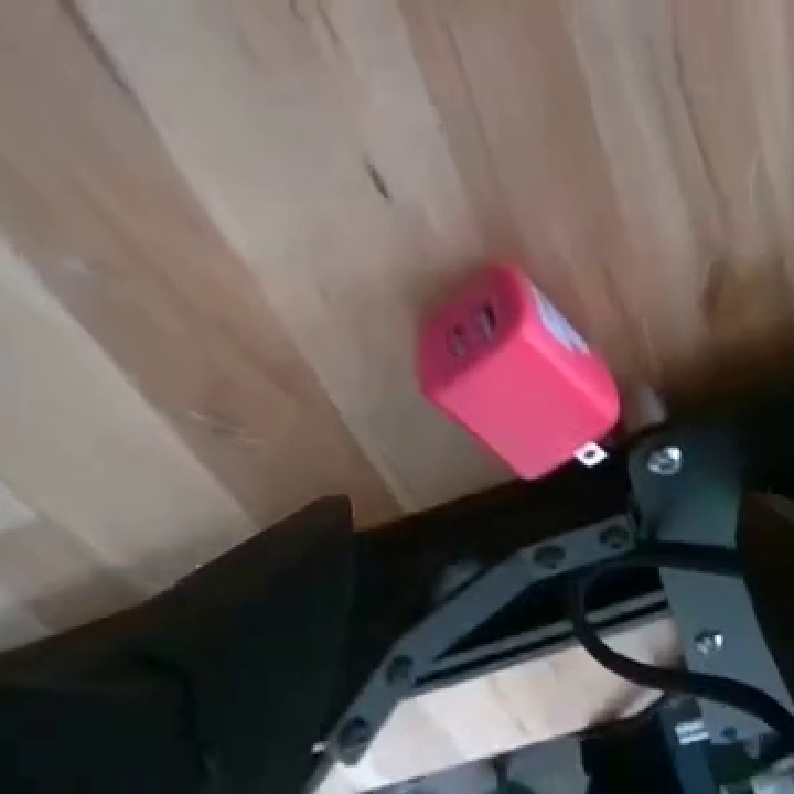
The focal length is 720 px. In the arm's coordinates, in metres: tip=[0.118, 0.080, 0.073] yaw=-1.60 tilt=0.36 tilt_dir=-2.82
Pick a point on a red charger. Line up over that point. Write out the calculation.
Red charger: at (514, 376)
Spot straight below the gripper: (489, 239)
Error right in the picture ~ 0.001 m
Error up in the picture ~ -0.017 m
Picture right, in the arm's axes = (cos(yaw), sin(yaw)) = (cos(-1.60), sin(-1.60)) = (-0.029, -1.000)
Picture up, in the arm's axes = (-sin(yaw), cos(yaw)) = (1.000, -0.029)
Move = error right * picture right + error up * picture up = 0.001 * (-0.029, -1.000) + (-0.017) * (1.000, -0.029) = (-0.017, -0.001) m
Target = tip + move = (0.118, 0.080) + (-0.017, -0.001) = (0.101, 0.079) m
Distance to move = sqrt((-0.017)**2 + (-0.001)**2) = 0.017 m
Already lined up (within 0.02 m)? 0.017 < 0.02, so yes
